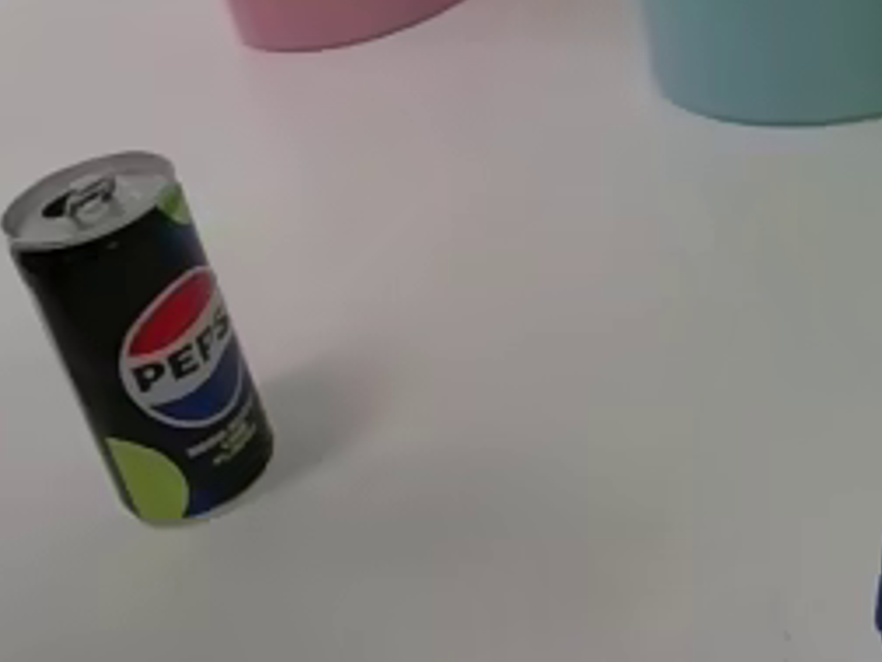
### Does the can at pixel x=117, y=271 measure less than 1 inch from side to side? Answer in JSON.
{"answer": false}

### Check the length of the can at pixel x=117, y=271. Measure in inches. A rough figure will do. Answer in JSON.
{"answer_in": 4}

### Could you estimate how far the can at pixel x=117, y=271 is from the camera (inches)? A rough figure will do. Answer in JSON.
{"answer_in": 15}

